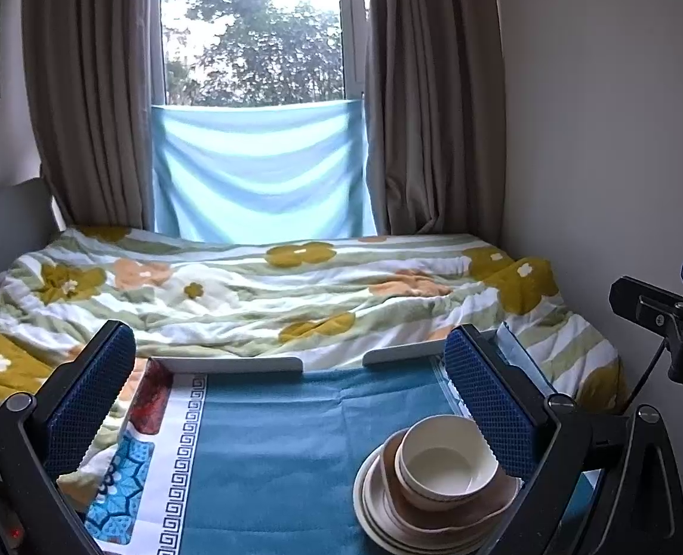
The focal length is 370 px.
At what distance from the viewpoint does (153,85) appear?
131.8cm

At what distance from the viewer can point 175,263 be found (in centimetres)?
129.3

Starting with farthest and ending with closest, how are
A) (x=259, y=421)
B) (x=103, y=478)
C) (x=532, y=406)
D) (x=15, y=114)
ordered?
(x=15, y=114), (x=259, y=421), (x=103, y=478), (x=532, y=406)

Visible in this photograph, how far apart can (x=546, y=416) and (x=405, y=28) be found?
5.322 ft

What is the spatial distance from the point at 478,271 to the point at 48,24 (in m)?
2.044

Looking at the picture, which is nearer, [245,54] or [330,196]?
[245,54]

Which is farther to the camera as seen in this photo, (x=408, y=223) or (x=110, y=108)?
(x=408, y=223)

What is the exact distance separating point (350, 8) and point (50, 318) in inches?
69.16

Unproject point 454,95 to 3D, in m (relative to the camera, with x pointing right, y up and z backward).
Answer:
(0.514, 0.766, -1.408)

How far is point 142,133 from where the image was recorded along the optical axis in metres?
1.332

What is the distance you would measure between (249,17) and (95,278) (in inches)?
51.67

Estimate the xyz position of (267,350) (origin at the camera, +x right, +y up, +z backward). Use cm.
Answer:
(-18.8, -19.2, -93.5)

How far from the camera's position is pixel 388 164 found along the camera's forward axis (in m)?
1.605

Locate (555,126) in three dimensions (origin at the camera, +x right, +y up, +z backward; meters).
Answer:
(0.860, 0.541, -1.174)

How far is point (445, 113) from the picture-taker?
1.456 metres

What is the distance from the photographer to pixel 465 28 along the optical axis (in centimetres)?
128.4

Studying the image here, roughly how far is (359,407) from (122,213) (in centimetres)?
143.8

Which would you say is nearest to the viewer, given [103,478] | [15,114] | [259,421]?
[103,478]

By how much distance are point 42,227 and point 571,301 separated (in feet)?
7.140

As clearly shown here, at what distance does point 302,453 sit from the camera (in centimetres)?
47.8

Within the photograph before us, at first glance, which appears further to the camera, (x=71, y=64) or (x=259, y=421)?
(x=71, y=64)

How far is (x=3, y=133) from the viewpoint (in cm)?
93.8

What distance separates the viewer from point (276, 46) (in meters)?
1.411
